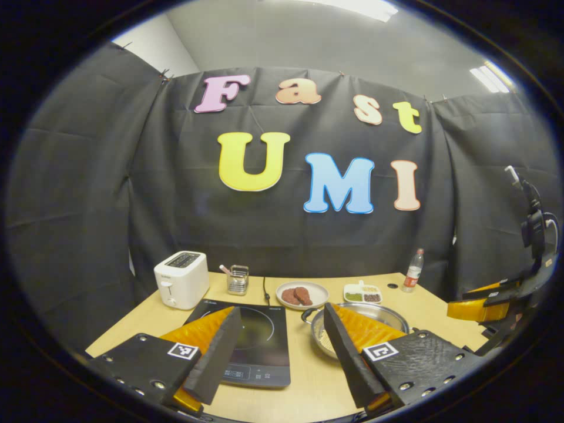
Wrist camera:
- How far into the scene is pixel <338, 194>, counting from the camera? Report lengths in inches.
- 35.8 in
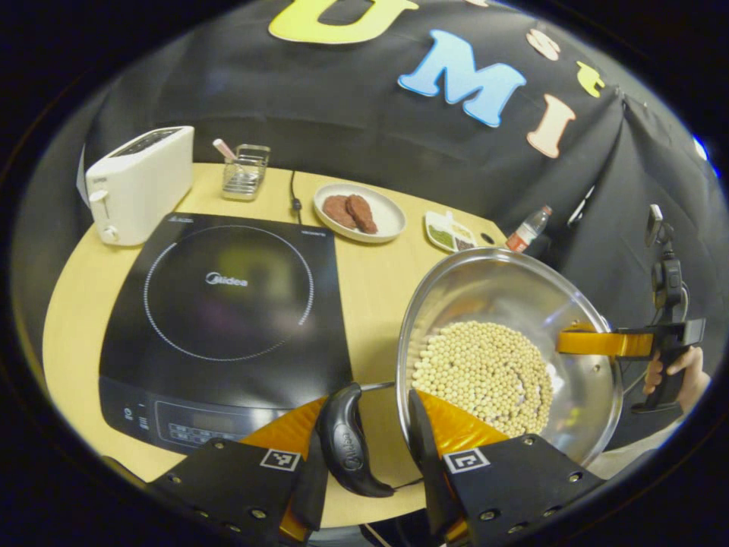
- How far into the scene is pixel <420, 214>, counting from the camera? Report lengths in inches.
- 26.9 in
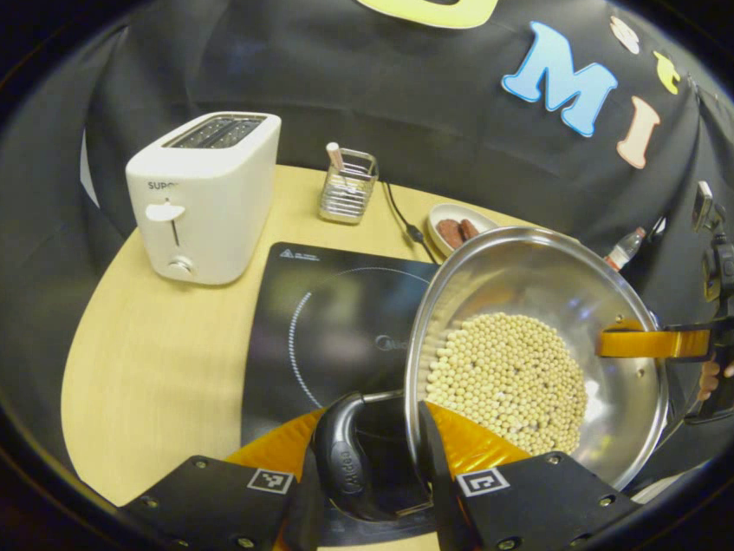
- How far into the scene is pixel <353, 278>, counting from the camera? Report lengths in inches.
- 12.7 in
